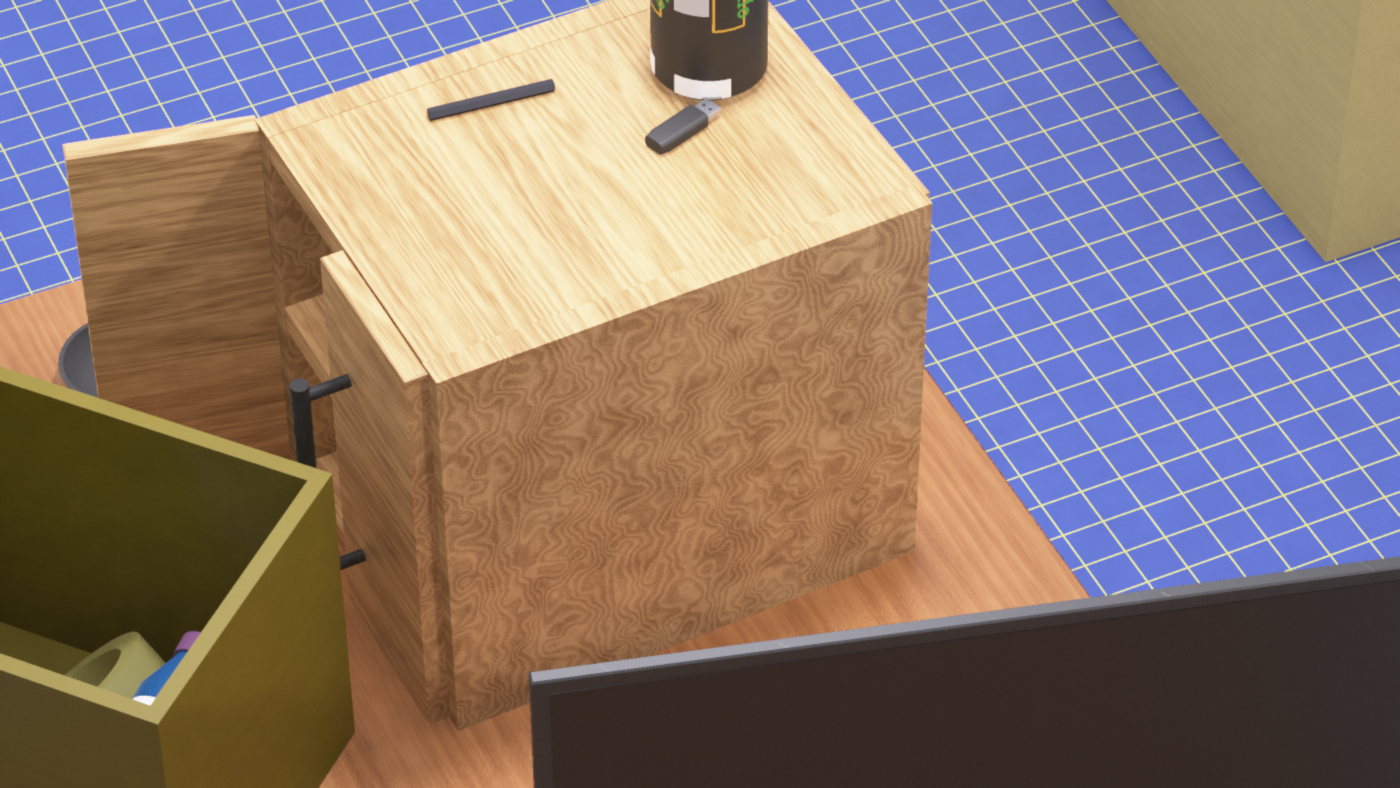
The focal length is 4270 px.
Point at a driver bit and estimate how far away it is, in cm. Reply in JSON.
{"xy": [490, 99], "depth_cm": 248.0}
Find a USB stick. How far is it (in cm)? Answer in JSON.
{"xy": [681, 126], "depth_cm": 245.7}
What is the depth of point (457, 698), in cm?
250.6
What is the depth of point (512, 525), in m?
2.429
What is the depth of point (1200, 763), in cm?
213.9
